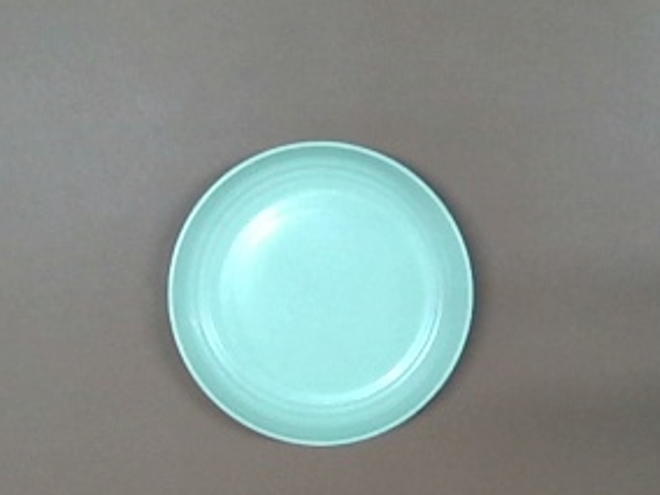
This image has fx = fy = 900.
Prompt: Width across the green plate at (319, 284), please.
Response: 200 mm

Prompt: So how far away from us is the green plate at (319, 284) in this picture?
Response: 612 mm

